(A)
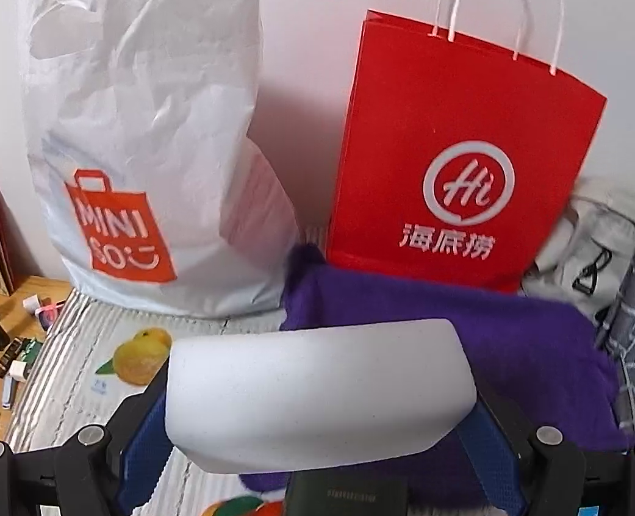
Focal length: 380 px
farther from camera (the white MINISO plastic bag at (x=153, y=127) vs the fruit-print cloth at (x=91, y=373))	The fruit-print cloth.
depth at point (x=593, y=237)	35 cm.
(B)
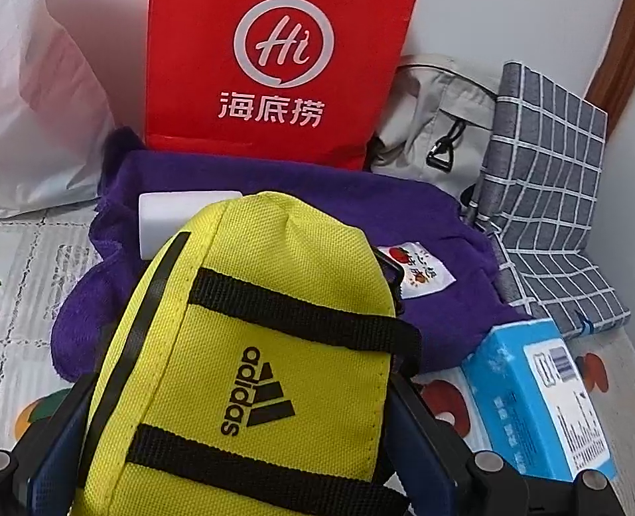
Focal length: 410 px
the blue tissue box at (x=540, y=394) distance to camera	26 cm.
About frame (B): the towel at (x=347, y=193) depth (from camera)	42 cm.
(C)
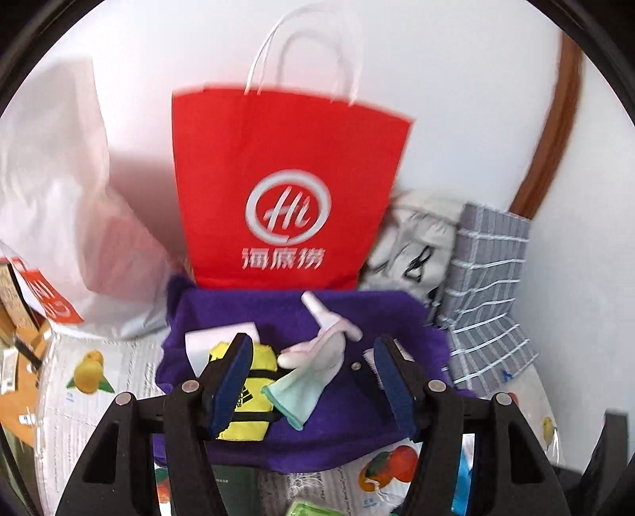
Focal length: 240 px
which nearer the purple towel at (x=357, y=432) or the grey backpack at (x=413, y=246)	The purple towel.
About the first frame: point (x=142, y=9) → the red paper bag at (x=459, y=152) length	25 cm.
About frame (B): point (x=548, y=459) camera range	23 cm.
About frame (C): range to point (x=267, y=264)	29 cm.
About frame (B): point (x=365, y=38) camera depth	33 cm.
